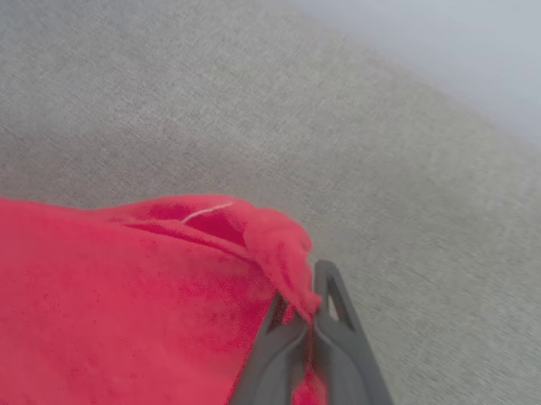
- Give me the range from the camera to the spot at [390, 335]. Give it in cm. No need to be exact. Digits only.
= 21
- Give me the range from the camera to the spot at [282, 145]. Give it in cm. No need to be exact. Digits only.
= 24
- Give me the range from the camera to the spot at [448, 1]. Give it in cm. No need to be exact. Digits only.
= 34
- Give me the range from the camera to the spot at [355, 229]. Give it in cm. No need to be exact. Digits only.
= 23
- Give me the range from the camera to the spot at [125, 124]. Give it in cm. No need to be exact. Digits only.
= 24
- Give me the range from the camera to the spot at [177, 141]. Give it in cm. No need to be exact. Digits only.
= 24
